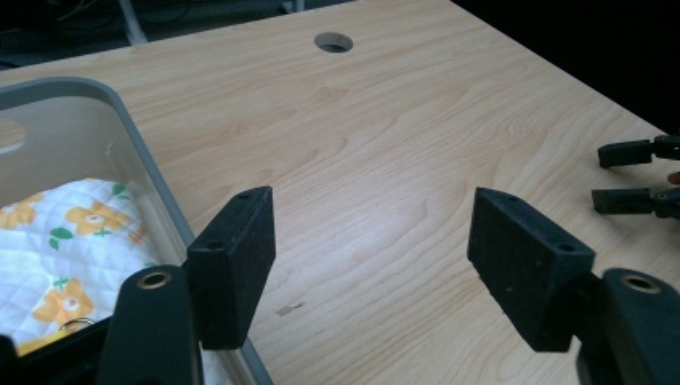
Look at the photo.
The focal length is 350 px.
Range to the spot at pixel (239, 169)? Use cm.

29.7 cm

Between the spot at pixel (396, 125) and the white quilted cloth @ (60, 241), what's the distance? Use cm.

28.5 cm

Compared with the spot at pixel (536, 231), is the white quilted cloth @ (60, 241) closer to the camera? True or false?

false

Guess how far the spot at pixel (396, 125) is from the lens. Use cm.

35.5 cm

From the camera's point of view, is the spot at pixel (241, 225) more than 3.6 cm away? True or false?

true

